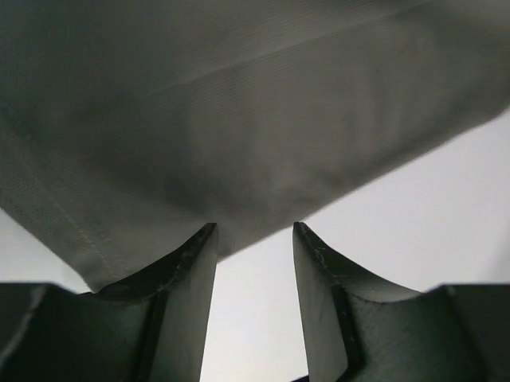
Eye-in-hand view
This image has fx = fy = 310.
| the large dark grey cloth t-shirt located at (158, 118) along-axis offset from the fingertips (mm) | 28 |
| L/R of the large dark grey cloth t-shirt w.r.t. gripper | left |
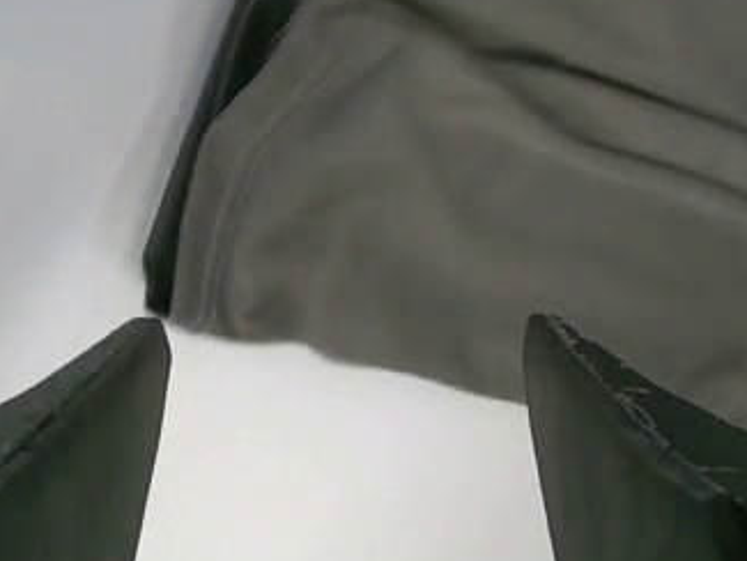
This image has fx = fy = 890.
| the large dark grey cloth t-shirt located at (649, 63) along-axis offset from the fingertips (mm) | 131 |
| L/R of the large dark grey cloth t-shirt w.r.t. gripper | right |
